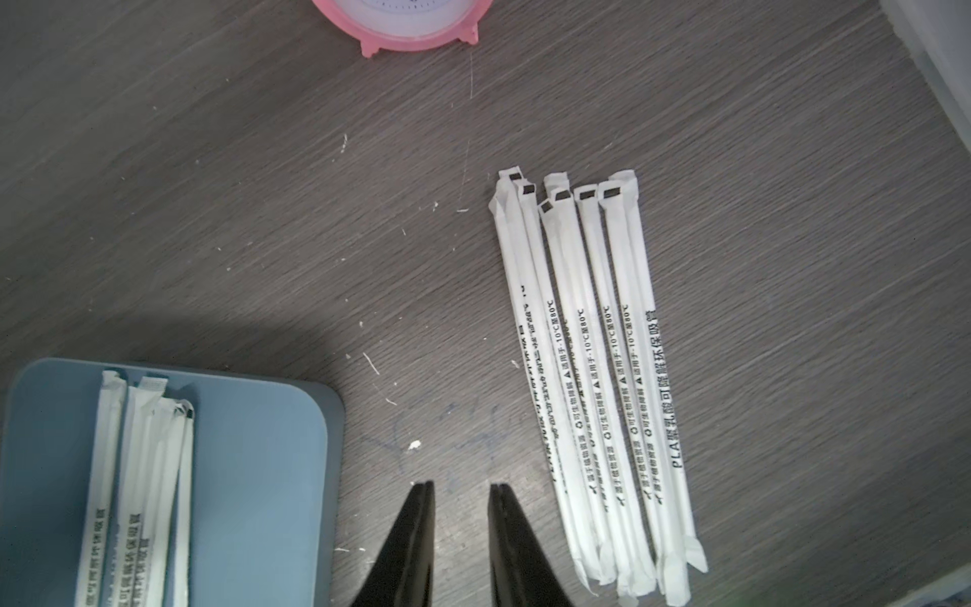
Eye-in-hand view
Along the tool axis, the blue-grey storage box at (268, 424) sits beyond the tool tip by 102 mm.
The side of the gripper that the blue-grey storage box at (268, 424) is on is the left.
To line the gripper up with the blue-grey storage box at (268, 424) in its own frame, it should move 134 mm to the left and 76 mm down.
